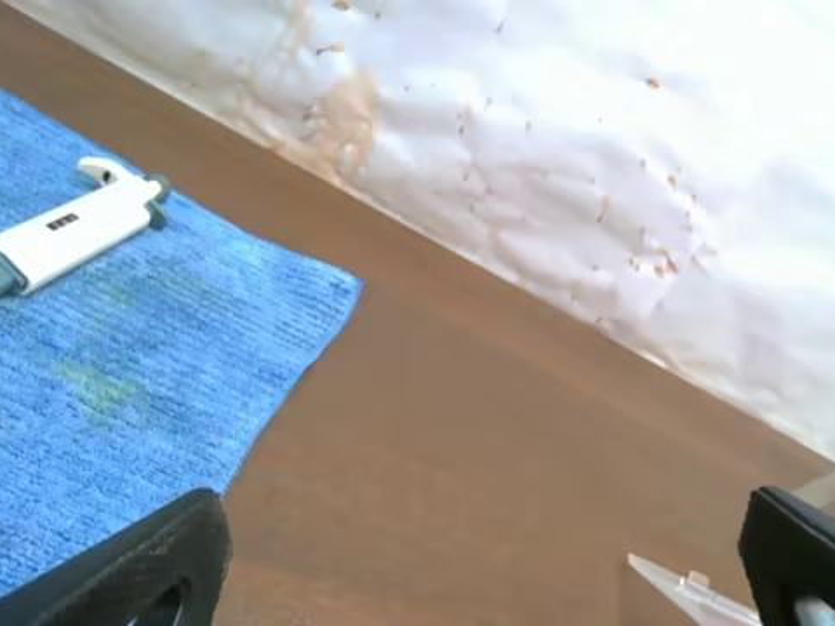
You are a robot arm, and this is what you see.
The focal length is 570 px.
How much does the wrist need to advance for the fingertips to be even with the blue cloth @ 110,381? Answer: Approximately 149 millimeters.
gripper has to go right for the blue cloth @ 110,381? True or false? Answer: false
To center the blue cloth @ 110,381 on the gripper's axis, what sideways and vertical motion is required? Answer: Left 187 millimeters; down 77 millimeters.
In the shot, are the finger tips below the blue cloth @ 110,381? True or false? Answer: True.
